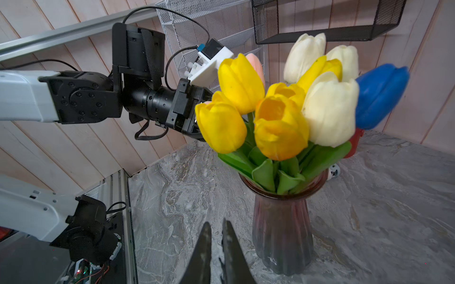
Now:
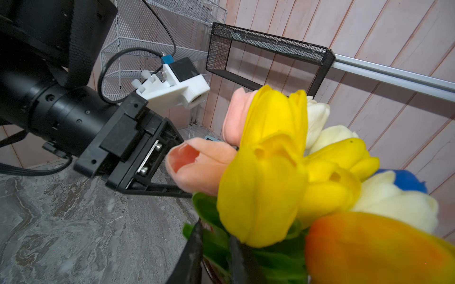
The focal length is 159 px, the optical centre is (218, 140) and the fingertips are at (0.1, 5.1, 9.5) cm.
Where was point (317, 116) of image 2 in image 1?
[305, 49]
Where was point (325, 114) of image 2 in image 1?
[315, 44]
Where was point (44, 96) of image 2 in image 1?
[148, 98]
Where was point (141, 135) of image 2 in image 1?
[192, 101]
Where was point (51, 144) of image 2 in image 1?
[157, 122]
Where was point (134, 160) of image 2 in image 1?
[192, 116]
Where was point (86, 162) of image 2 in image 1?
[169, 120]
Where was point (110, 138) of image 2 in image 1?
[176, 106]
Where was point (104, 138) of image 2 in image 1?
[174, 107]
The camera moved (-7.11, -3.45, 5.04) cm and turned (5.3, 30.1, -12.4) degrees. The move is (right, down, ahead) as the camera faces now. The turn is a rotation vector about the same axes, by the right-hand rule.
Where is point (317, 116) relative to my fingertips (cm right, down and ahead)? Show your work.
Same point in image 1: (305, 49)
Lens distortion: small
Without the rotation = (305, 49) rotated by (-5.3, -30.1, 12.4) degrees = (226, 87)
Parallax in x = 226 - 317 = -91 px
Pixels from centre = 226 - 218 = 8 px
Depth = (focal length × move right - pixels from centre × move ahead) / parallax = (159 × (-7.11) - 8 × 5.04) / (-91) = (-1130.49 - 40.32) / (-91) = -1170.81 / (-91) = 12.9 cm
Right of the camera ≈ 8.1 cm
Down from the camera ≈ -1.8 cm
From the fingertips = (right, down, depth) - fingertips = (8.1, -1.8, 12.9) - (0.1, 5.1, 9.5) = (8.0, -6.9, 3.4) cm
Between the fingers? no
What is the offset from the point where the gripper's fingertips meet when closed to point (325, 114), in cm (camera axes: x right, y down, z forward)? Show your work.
Same point in image 1: (315, 44)
Lens distortion: small
Without the rotation = (315, 44) rotated by (-5.3, -30.1, 12.4) degrees = (233, 87)
Parallax in x = 233 - 325 = -92 px
Pixels from centre = 233 - 218 = 15 px
Depth = (focal length × move right - pixels from centre × move ahead) / parallax = (159 × (-7.11) - 15 × 5.04) / (-92) = (-1130.49 - 75.6) / (-92) = -1206.09 / (-92) = 13.1 cm
Right of the camera ≈ 8.8 cm
Down from the camera ≈ -2.0 cm
From the fingertips = (right, down, depth) - fingertips = (8.8, -2.0, 13.1) - (0.1, 5.1, 9.5) = (8.7, -7.1, 3.6) cm
Between the fingers? no
